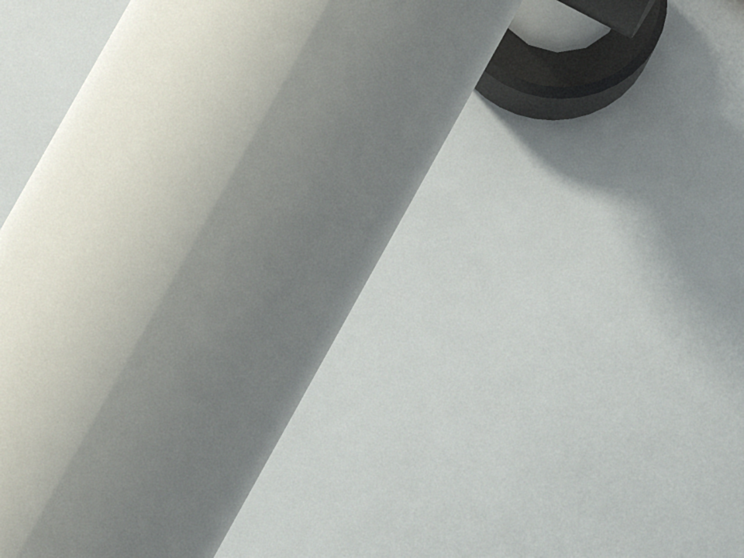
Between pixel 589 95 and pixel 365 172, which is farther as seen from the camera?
pixel 589 95

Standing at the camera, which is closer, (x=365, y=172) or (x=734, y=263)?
(x=365, y=172)

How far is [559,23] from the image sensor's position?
52.3 cm

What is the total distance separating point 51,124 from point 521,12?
0.745ft

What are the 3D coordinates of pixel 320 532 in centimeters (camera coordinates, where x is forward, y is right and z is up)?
(53.6, -2.3, -11.1)

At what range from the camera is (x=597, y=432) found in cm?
54.5

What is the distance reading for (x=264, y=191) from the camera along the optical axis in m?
0.186

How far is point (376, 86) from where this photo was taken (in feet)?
0.622

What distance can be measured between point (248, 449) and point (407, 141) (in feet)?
0.185

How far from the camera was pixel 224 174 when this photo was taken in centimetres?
18.4

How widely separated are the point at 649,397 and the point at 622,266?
2.40 inches

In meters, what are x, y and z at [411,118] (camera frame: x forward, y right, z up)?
(0.197, 0.006, 0.026)

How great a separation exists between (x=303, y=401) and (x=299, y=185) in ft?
1.211

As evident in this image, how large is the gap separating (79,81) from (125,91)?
41.3 centimetres

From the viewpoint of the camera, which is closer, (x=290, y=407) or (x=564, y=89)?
(x=290, y=407)

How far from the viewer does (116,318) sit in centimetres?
18.4

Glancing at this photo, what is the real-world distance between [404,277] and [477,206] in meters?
0.048

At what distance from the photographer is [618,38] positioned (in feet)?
1.809

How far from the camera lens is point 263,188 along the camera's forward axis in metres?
0.186

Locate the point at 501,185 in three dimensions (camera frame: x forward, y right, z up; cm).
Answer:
(57.2, 6.1, 4.4)

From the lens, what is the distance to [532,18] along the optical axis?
52.8 cm
